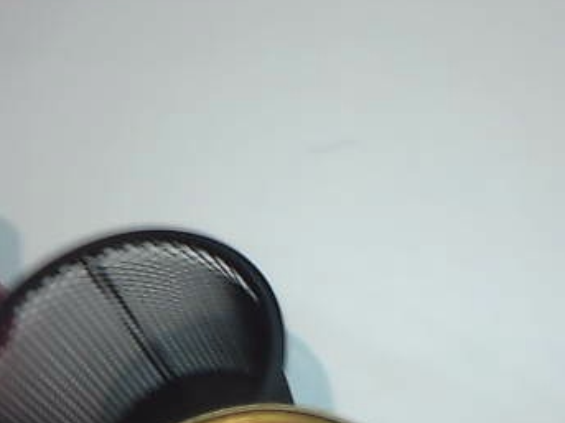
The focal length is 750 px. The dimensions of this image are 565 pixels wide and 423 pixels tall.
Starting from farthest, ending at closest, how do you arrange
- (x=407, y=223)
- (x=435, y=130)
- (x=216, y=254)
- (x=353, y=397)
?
1. (x=435, y=130)
2. (x=407, y=223)
3. (x=353, y=397)
4. (x=216, y=254)

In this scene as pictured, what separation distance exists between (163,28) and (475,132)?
20.2cm

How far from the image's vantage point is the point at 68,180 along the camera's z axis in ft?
1.300

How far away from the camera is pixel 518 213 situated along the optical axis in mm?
337

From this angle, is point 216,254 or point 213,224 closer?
point 216,254

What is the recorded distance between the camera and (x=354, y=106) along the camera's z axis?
15.64 inches

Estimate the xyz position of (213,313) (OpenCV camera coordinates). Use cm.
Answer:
(-2.4, 3.5, 25.4)

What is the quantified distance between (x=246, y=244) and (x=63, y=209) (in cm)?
9.9

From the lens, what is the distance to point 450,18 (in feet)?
1.406

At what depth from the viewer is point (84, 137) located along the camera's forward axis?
415 mm

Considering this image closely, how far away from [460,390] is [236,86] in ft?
0.705

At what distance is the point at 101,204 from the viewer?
38.2cm

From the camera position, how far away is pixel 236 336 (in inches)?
10.27

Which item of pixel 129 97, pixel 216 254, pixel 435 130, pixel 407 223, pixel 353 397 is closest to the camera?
pixel 216 254

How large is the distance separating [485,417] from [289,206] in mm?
137

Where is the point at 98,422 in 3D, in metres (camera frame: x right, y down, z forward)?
(-0.066, 0.076, 0.269)

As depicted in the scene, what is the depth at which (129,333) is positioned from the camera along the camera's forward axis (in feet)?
0.849

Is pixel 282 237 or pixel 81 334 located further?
pixel 282 237

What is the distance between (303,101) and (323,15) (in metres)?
0.070

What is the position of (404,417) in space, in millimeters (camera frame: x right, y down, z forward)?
(47, 80, 285)

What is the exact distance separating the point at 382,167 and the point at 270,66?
3.96 inches

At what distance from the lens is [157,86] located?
0.432 meters

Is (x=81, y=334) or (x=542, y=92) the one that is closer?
(x=81, y=334)
